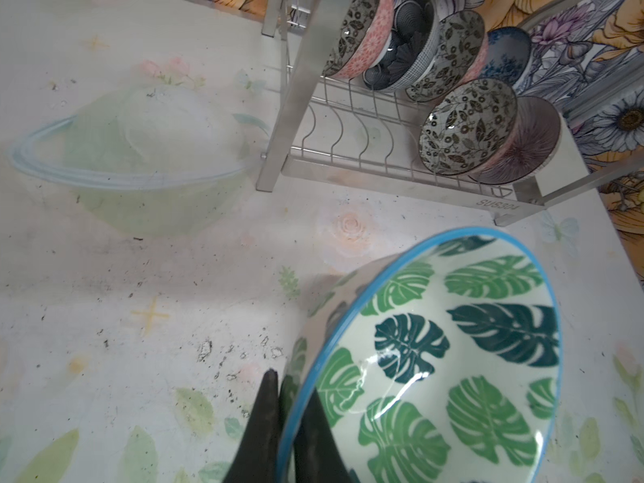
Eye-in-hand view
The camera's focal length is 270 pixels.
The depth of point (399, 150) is 44.2 centimeters.
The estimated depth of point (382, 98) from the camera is 45.9 centimeters.
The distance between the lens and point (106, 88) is 28.6 centimeters.
